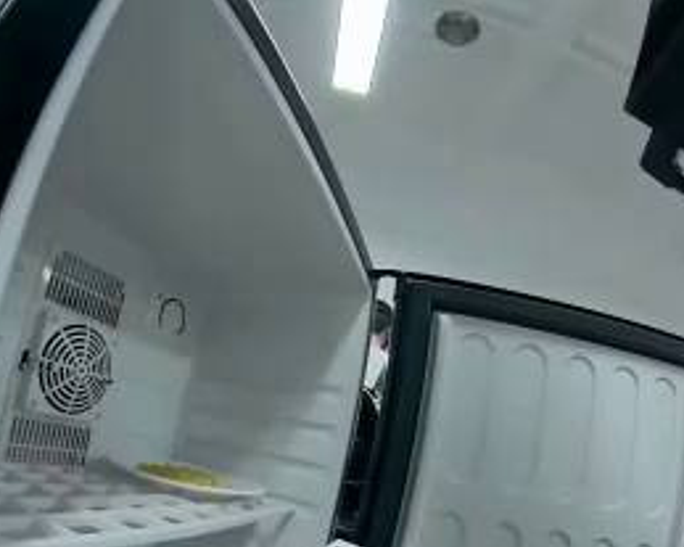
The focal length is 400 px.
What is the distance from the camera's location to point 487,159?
3.382 m

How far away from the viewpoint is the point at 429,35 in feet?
9.086

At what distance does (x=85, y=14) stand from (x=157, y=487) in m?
0.298

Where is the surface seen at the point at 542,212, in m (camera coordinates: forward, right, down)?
(3.255, 1.548, -0.499)

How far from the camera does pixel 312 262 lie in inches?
15.00

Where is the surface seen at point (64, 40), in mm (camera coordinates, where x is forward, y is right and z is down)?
(86, -65, -67)

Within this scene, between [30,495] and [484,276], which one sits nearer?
[30,495]

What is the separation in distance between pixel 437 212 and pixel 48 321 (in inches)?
122.81

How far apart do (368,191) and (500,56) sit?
52.17 inches

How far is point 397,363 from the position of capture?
0.401 metres

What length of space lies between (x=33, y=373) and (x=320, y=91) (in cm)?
320.1

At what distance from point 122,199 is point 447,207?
310.7cm

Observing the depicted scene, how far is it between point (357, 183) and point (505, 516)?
3.040 meters

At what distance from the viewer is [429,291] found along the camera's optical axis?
433mm

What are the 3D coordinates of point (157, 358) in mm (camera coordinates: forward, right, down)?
(390, -195, 86)

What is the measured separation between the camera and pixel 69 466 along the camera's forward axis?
260mm

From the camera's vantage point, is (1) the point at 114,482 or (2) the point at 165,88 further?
(1) the point at 114,482

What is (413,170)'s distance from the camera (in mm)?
3313

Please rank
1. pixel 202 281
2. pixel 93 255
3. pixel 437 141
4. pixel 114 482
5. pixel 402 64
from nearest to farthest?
pixel 114 482, pixel 93 255, pixel 202 281, pixel 402 64, pixel 437 141

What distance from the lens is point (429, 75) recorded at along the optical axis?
3.095 meters

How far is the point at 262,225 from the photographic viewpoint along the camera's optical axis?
327 mm

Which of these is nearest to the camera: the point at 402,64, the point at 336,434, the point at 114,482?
the point at 114,482

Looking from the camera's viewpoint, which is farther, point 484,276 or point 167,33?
point 484,276
